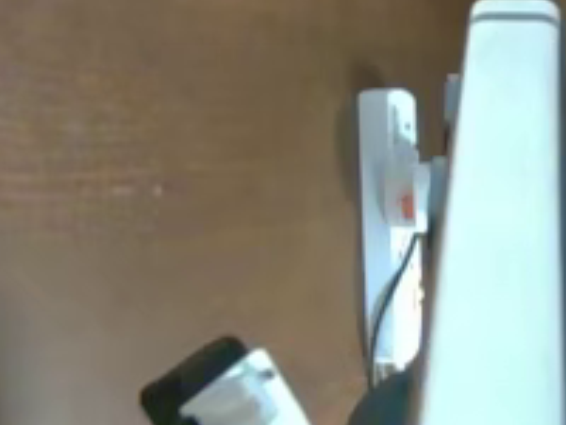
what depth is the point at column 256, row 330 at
around 56.6 centimeters

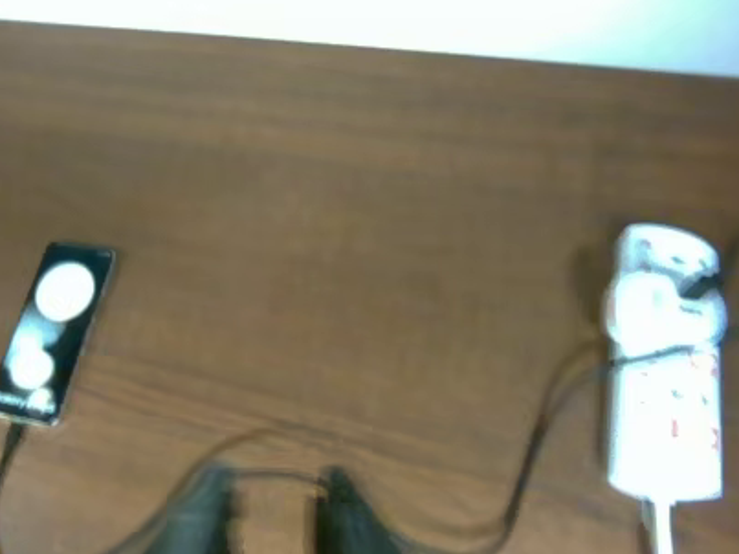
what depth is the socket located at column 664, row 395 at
around 45.9 centimeters

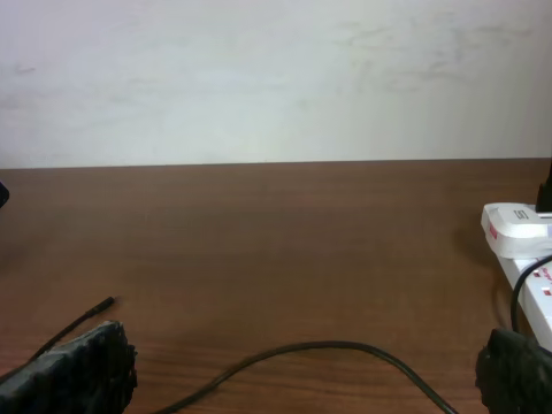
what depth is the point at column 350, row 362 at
around 28.2 centimeters

